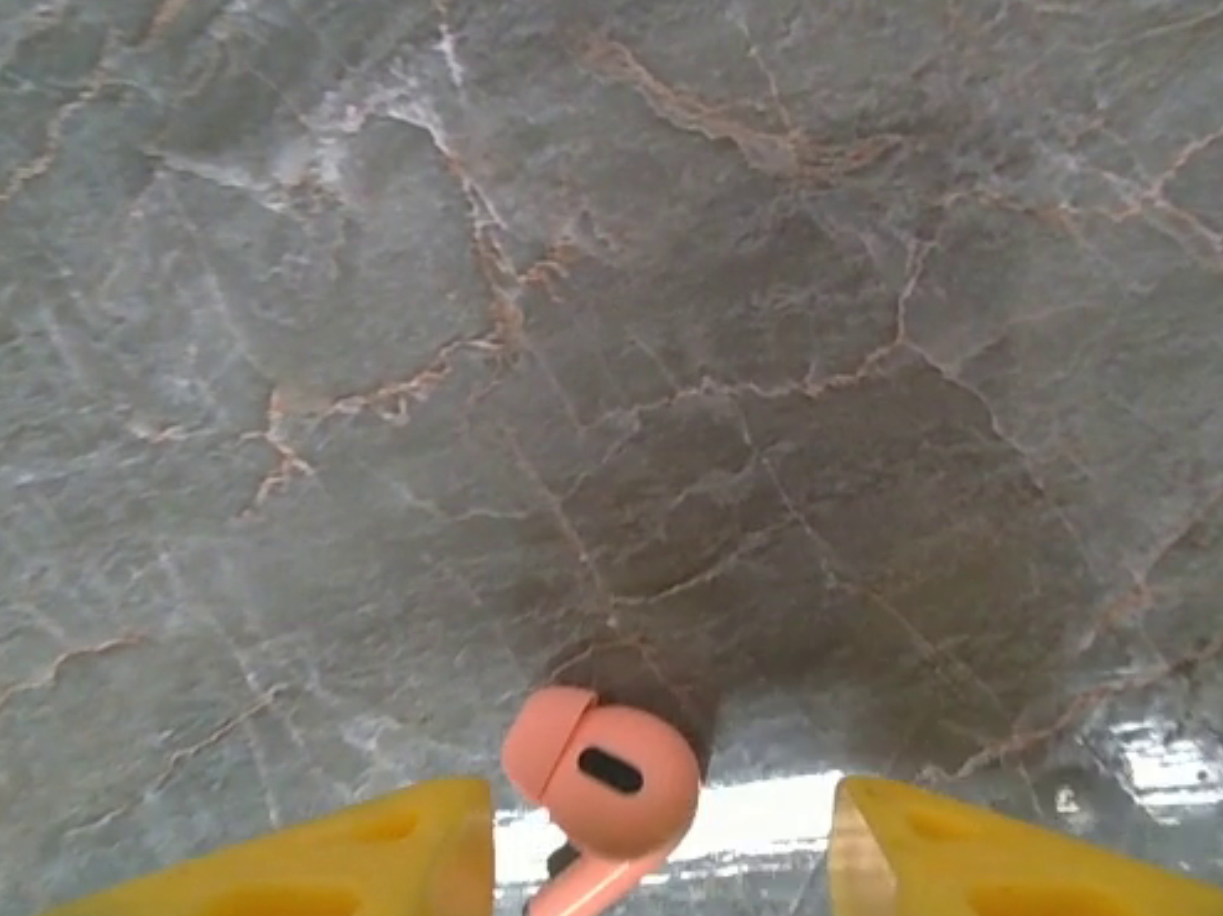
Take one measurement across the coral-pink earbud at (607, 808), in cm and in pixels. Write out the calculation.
True span ≈ 2.3 cm
Opposite edges: (588, 691), (622, 896)
Span in pixels = √((622 − 588)² + (896 − 691)²) = 208 px
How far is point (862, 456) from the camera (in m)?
0.096
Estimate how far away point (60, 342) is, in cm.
11.2
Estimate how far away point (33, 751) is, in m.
0.126
